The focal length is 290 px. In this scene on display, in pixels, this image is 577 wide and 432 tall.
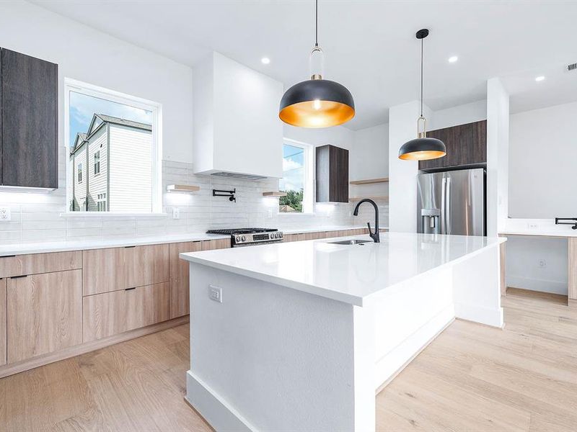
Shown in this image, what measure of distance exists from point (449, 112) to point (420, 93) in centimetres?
94

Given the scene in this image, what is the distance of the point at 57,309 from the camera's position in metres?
2.26

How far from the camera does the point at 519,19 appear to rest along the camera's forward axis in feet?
8.86

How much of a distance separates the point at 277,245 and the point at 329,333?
1.16 m

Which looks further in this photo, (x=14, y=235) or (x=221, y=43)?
(x=221, y=43)

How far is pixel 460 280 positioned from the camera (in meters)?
3.03

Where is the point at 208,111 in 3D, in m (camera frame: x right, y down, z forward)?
(-0.95, -1.26, 3.47)

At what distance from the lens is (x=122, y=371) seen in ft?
7.00

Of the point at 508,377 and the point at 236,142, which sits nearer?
the point at 508,377

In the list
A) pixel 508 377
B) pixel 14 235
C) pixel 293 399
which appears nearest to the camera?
pixel 293 399

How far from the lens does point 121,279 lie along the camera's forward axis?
2596 mm

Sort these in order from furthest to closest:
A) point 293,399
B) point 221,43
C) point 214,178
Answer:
1. point 214,178
2. point 221,43
3. point 293,399

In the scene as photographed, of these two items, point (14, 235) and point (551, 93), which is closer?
point (14, 235)

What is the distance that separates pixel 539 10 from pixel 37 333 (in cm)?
500

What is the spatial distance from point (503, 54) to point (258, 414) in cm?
432

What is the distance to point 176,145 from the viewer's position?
11.7 ft

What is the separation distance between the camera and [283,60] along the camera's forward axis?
3.51 meters

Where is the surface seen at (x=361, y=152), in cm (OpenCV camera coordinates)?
(158, -137, 613)

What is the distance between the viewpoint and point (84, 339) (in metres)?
2.39

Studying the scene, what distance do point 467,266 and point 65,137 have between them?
4.19m

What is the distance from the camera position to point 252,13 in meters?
2.68

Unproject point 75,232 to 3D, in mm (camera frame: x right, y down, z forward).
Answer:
(-2025, 162, 2782)

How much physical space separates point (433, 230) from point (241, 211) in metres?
2.88
